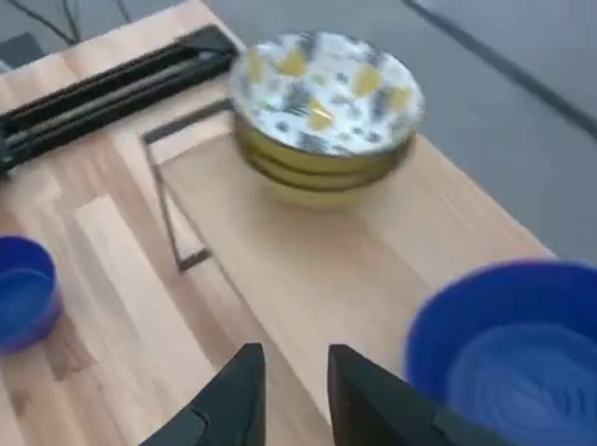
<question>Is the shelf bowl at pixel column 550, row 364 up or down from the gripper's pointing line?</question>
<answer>down</answer>
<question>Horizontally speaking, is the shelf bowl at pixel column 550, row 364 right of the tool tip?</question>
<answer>Yes.</answer>
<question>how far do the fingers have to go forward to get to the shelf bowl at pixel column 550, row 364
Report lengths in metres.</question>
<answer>0.138</answer>
